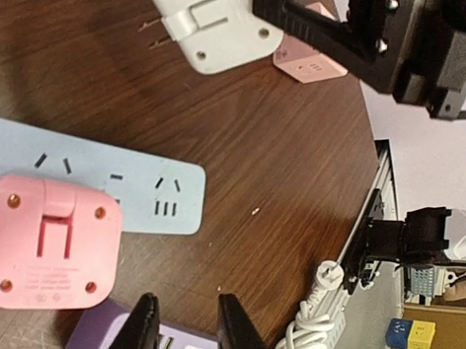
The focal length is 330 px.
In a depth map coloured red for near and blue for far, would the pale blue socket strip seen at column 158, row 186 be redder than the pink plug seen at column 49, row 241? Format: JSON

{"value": "no"}

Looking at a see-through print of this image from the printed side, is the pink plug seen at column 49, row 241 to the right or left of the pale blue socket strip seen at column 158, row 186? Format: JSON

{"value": "left"}

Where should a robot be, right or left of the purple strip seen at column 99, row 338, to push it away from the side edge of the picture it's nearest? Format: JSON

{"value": "left"}

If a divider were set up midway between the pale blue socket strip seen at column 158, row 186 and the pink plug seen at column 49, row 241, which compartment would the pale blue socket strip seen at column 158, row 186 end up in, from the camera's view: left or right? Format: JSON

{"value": "right"}

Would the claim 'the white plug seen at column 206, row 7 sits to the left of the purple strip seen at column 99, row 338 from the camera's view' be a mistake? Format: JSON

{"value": "yes"}

